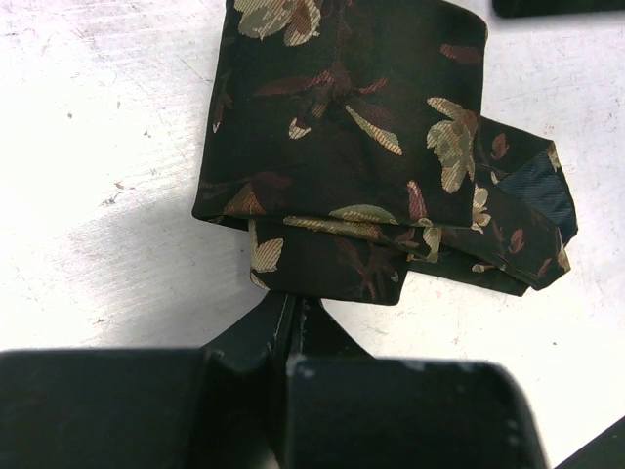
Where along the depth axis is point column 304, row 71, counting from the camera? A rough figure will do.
10 cm
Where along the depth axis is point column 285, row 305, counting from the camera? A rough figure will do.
11 cm
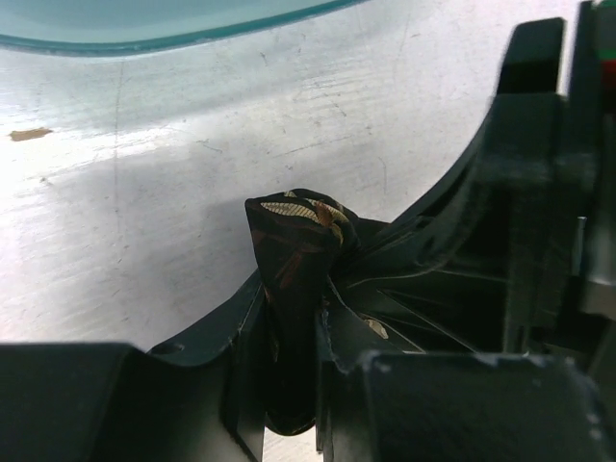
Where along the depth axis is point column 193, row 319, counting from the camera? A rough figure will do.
17 cm
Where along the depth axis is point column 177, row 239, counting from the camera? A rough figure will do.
16 cm
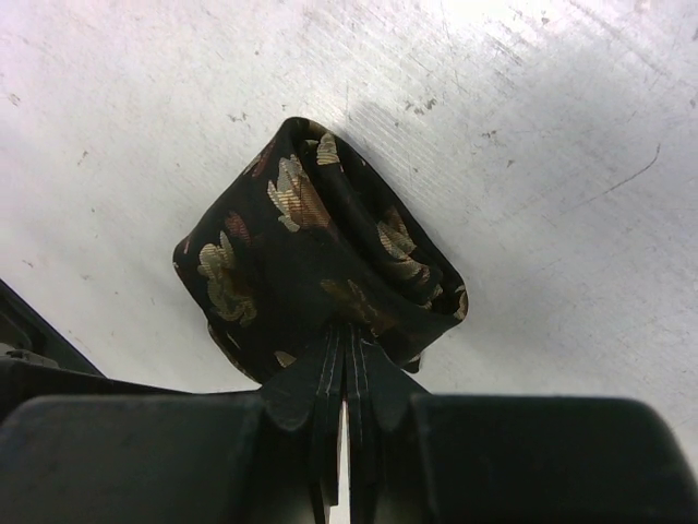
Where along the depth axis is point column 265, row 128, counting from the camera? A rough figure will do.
18 cm
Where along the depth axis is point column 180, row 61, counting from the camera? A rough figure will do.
18 cm
